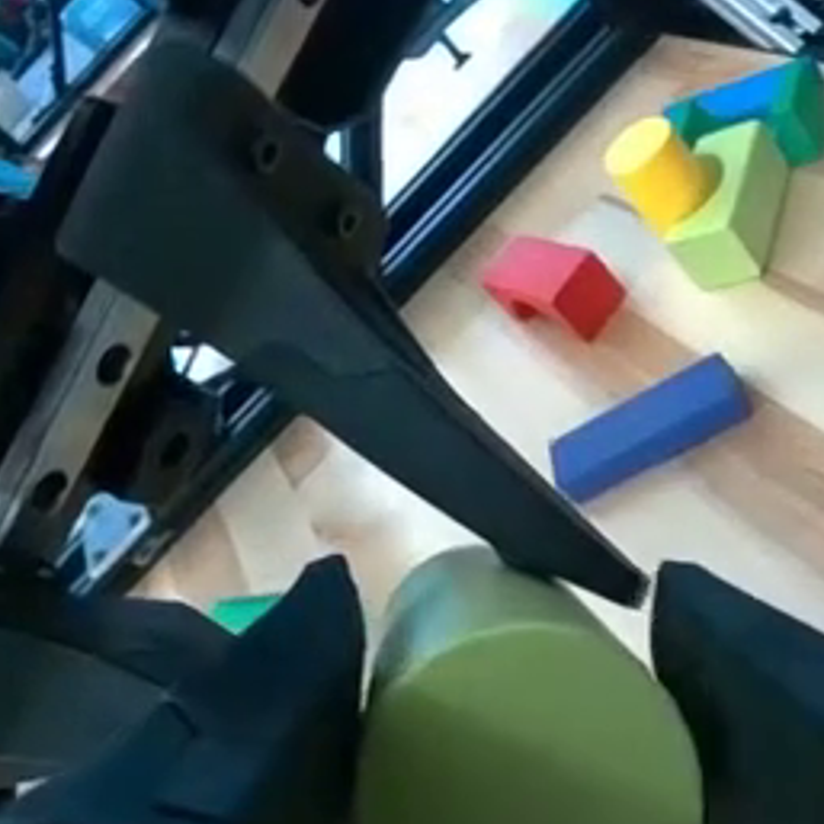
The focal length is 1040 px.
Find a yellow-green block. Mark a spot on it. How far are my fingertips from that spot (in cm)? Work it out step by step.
Where the fingertips would meet: at (507, 621), depth ≈ 11.0 cm
Yellow-green block: at (726, 238), depth ≈ 39.4 cm
Ahead = object depth - fingertip depth = 39.4 - 11.0 = 28.4 cm
Right of the fingertips ≈ 11.0 cm
Down from the fingertips ≈ -9.5 cm
Straight-line distance = sqrt(ahead^2 + right^2 + down^2) = sqrt(28.4^2 + 11.0^2 + (-9.5)^2) = 31.9 cm
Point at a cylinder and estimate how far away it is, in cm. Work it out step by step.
Pixel: (524, 755)
Edge pixels: (365, 740), (700, 796)
Size in pixels = sqrt((700 - 365)^2 + (796 - 740)^2) = 340 px
Physical size ≈ 2.8 cm
Distance = focal length * physical size / size in pixels = 1040 * 2.8 / 340 = 8.6 cm
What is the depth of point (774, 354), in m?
0.378
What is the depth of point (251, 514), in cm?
56.1
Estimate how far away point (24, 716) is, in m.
0.124
